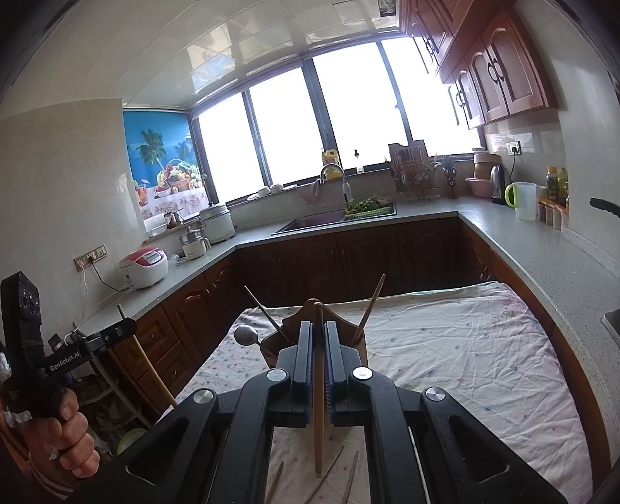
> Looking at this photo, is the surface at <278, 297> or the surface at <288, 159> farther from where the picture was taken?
The surface at <288, 159>.
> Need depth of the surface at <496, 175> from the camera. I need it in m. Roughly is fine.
Roughly 1.0 metres.
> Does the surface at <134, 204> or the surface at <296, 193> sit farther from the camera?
The surface at <296, 193>.
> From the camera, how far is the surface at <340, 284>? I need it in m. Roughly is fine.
Roughly 1.5 metres.
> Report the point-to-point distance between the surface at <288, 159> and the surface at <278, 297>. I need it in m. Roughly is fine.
Roughly 1.2 metres.
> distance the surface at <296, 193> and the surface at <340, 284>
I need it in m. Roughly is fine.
Roughly 0.9 metres.
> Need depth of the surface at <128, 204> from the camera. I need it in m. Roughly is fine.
Roughly 1.3 metres.
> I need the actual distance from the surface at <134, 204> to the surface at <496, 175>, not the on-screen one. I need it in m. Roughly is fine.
Roughly 2.4 metres.
